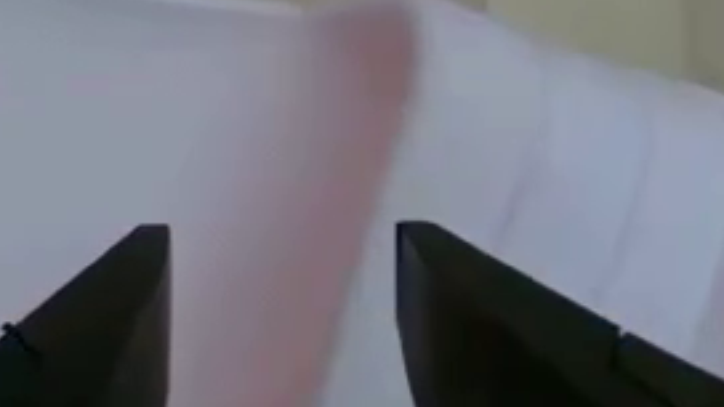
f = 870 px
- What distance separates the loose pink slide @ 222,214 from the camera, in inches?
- Roughly 6.5 in.
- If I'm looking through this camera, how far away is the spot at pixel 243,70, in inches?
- Around 6.7 in.
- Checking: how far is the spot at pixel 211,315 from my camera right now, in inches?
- Maybe 6.4 in.
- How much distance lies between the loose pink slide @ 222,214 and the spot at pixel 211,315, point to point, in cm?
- Straight line: 1.9 cm.
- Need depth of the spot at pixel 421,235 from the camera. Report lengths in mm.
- Roughly 104 mm from the viewpoint.
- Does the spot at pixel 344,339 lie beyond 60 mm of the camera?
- Yep.
